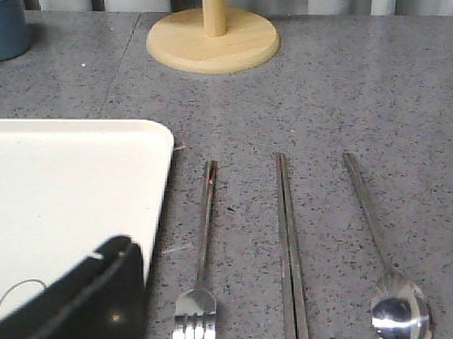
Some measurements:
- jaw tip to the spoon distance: 0.239 m
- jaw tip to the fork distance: 0.226 m
